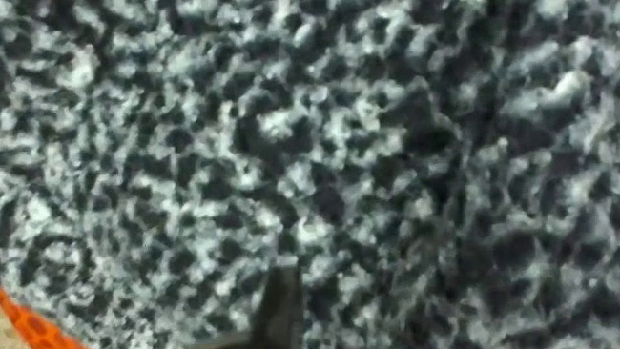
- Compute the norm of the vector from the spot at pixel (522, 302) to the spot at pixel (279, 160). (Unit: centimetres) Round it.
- The straight-line distance between the spot at pixel (522, 302) and the spot at pixel (279, 160) is 8 centimetres.
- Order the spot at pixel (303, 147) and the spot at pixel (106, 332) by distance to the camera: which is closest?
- Of the spot at pixel (303, 147) and the spot at pixel (106, 332), the shallower in depth is the spot at pixel (303, 147).
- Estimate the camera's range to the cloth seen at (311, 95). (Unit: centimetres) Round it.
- Along the camera's viewing axis, the cloth seen at (311, 95) is 19 centimetres out.
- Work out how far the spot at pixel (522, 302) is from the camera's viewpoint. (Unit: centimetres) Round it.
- In camera coordinates, the spot at pixel (522, 302) has a depth of 16 centimetres.
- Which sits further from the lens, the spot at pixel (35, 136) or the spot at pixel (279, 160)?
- Of the spot at pixel (279, 160) and the spot at pixel (35, 136), the one sitting further away is the spot at pixel (35, 136).
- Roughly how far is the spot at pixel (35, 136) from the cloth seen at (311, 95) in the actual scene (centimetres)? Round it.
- Between the spot at pixel (35, 136) and the cloth seen at (311, 95), the distance is 11 centimetres.
